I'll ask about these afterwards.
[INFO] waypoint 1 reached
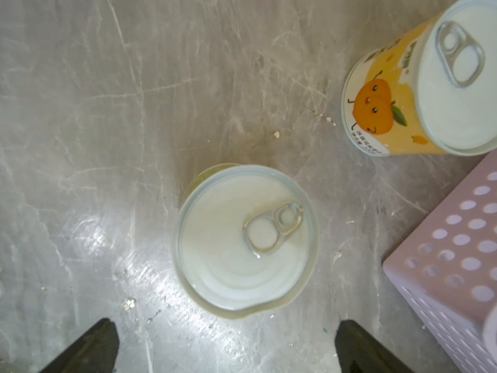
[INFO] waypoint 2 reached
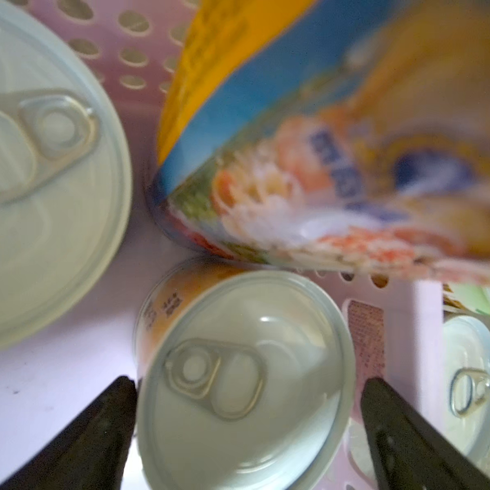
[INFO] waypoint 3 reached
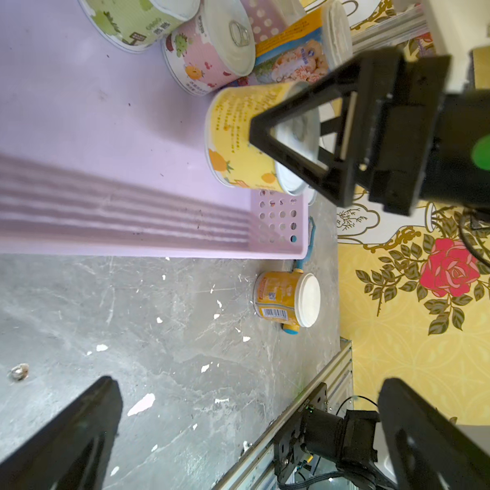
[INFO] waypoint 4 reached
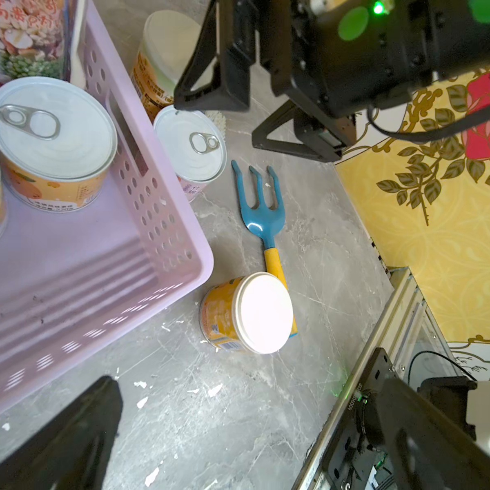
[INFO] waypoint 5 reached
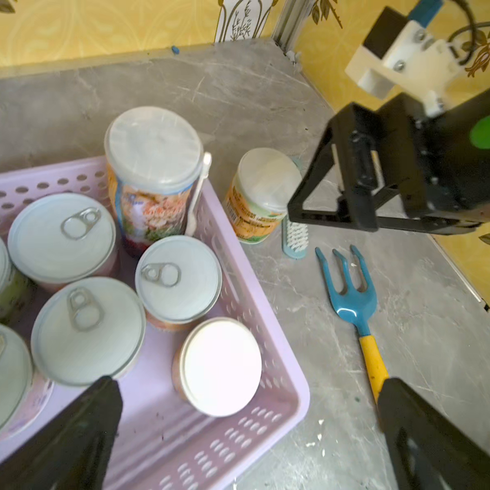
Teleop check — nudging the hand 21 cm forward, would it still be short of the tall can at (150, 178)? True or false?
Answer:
False.
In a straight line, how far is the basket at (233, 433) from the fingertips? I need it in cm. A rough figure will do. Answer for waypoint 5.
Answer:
17 cm.
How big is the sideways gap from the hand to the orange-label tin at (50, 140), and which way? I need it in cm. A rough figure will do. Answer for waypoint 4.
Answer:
13 cm to the left.
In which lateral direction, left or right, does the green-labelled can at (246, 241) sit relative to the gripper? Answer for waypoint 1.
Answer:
Right.
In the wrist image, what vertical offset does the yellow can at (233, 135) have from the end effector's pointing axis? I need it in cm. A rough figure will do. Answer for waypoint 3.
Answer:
6 cm up.
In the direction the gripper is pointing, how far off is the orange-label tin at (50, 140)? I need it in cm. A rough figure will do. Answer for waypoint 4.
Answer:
13 cm.
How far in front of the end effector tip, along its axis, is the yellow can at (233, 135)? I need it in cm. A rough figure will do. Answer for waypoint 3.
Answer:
14 cm.
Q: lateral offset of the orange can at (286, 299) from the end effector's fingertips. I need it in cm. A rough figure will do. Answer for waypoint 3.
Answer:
5 cm to the right.
